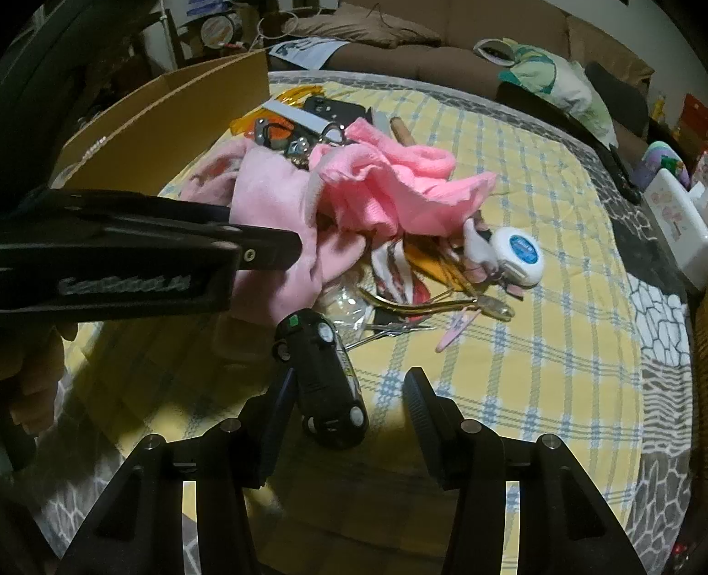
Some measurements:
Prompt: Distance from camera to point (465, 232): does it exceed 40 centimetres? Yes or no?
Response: No.

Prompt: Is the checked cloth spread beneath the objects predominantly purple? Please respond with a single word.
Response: No

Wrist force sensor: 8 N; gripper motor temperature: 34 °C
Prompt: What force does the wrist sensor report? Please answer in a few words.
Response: 8 N

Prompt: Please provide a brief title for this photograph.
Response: Robot Gripper Above Assorted Household Items

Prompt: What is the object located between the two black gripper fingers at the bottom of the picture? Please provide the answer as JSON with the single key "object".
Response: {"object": "black toy car"}

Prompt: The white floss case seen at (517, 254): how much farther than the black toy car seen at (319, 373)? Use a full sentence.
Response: The depth offset of the white floss case seen at (517, 254) relative to the black toy car seen at (319, 373) is 5.6 centimetres.

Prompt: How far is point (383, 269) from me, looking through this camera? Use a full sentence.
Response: The estimated depth of point (383, 269) from the camera is 16.8 centimetres.

